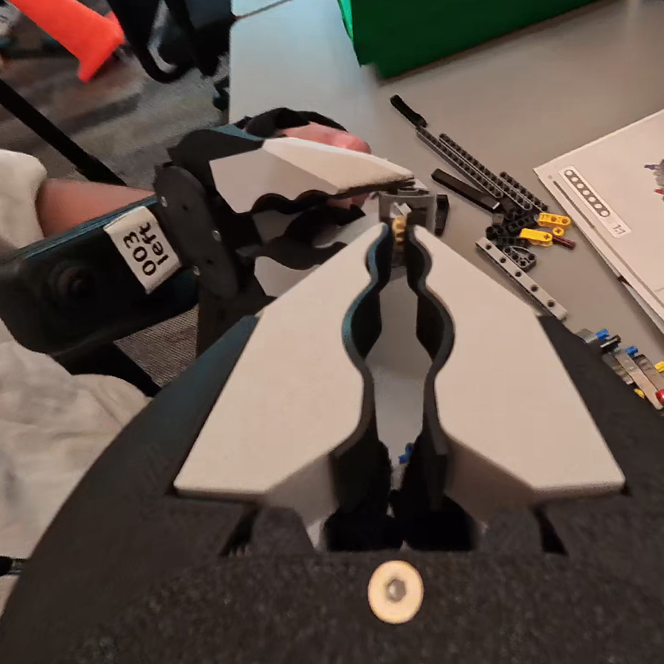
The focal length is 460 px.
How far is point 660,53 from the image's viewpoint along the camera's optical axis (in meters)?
0.337

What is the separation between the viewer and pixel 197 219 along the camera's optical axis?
0.234m

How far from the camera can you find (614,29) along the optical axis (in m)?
0.366

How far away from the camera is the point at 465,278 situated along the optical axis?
0.103 metres

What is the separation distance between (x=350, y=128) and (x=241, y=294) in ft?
0.886

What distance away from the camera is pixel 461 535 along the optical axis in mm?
256

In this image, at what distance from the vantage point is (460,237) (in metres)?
0.342

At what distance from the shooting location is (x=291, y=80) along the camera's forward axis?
507mm

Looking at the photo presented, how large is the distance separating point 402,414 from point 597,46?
1.254 feet

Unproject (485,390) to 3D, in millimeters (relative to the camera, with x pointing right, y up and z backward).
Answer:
(27, -10, -77)

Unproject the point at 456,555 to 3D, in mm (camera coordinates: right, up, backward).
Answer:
(15, -25, -55)

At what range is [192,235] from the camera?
245mm

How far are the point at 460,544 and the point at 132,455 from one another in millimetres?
225

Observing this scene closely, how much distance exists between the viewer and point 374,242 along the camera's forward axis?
118 millimetres

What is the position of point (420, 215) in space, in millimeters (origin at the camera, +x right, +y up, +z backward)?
(30, 40, -147)
